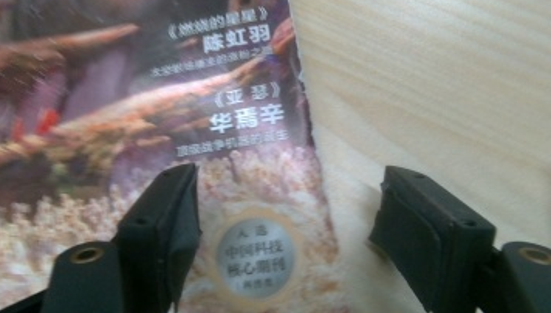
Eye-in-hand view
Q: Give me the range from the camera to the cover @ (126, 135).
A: About 11.8 cm from the camera.
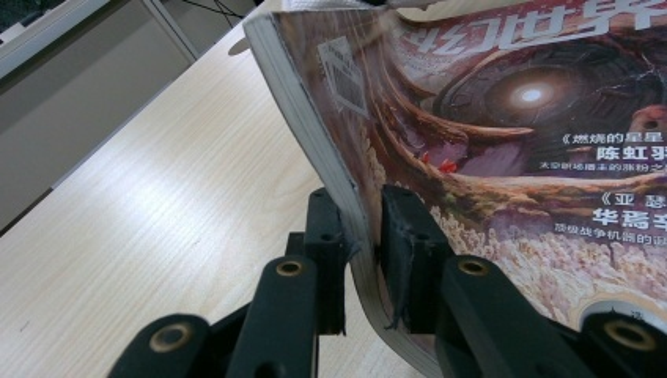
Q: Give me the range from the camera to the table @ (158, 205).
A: About 29.3 cm from the camera.
